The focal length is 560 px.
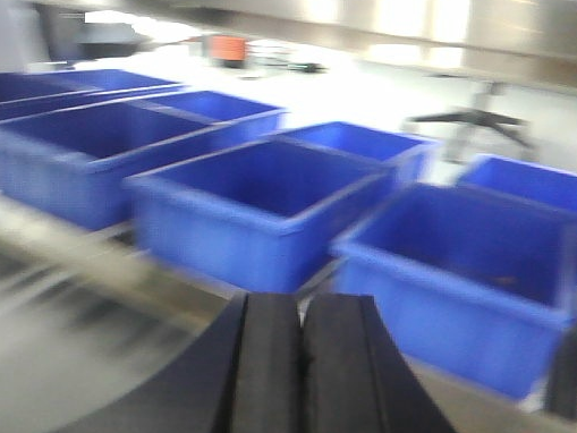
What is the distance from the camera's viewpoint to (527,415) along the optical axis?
825 mm

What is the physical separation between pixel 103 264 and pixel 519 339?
0.850 m

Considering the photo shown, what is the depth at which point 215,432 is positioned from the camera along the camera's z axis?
7.6 centimetres

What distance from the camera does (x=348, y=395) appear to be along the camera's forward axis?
0.090 metres

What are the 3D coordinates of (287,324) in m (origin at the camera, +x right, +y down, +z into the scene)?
(0.000, 0.021, 0.110)

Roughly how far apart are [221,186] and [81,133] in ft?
1.573

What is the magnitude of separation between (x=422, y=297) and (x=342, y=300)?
2.568 feet

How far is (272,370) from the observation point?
96 mm

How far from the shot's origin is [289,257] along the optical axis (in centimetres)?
100.8

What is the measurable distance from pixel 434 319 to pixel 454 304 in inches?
1.96

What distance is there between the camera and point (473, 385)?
2.880 ft

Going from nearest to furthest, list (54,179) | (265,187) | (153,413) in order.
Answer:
1. (153,413)
2. (54,179)
3. (265,187)

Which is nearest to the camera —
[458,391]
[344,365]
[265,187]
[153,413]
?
[153,413]

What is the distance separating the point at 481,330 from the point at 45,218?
0.984m

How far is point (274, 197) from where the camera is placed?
1505 mm

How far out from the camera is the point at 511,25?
0.614 m

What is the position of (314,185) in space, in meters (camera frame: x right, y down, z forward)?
(0.069, -0.083, 1.476)

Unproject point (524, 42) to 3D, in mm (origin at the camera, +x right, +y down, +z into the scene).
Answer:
(258, -191, 614)

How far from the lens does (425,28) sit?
0.662 meters

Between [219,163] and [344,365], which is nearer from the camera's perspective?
[344,365]

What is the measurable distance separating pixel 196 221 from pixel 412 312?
42.2cm

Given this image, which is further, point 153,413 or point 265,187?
point 265,187
